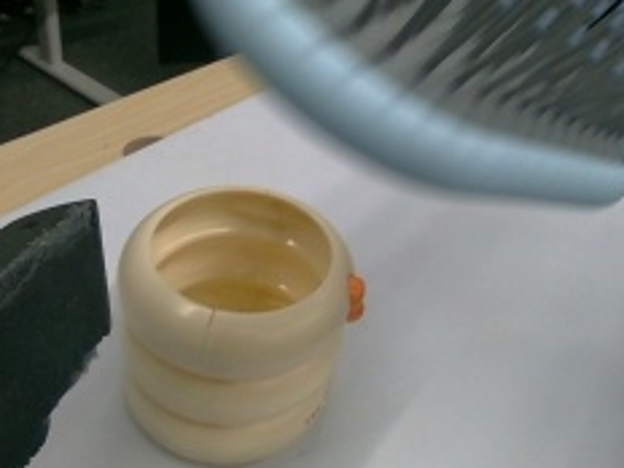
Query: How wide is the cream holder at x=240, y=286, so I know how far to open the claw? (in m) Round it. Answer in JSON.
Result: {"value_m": 0.09}
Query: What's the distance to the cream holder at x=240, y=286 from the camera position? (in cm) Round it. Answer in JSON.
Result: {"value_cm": 30}
